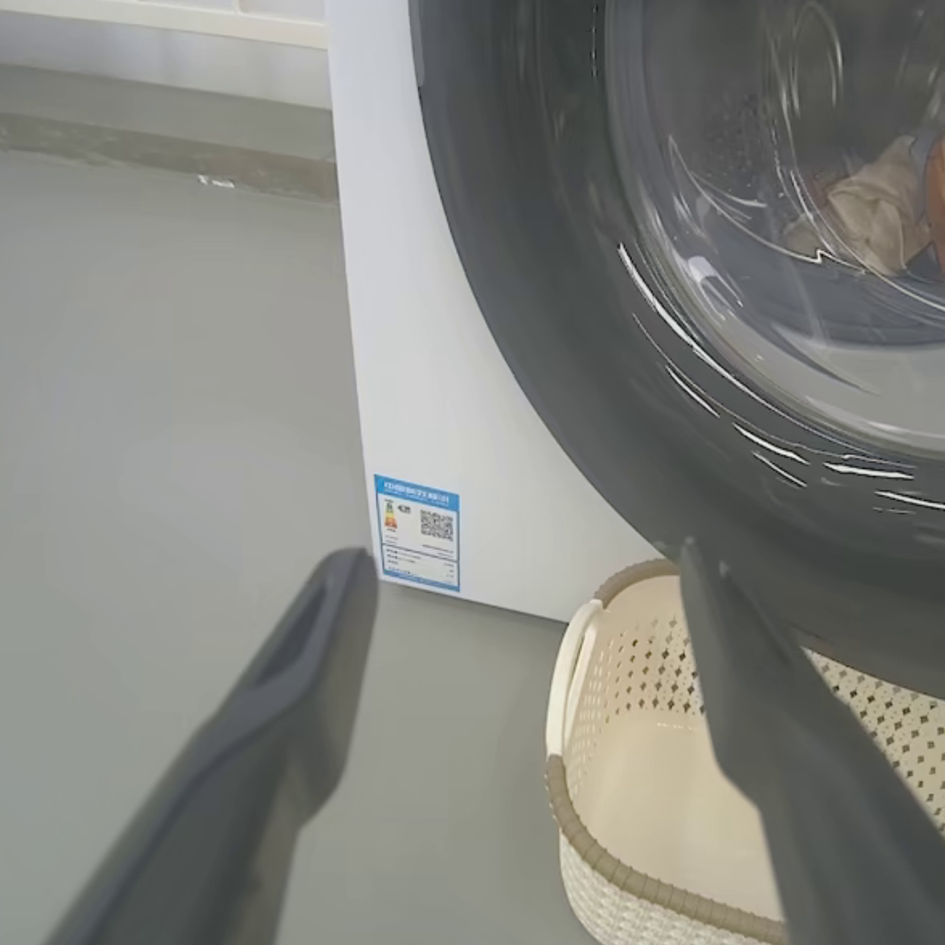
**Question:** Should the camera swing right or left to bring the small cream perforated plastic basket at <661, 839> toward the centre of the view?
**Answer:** Right.

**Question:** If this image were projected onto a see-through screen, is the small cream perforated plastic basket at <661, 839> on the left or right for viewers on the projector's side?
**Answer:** Right.

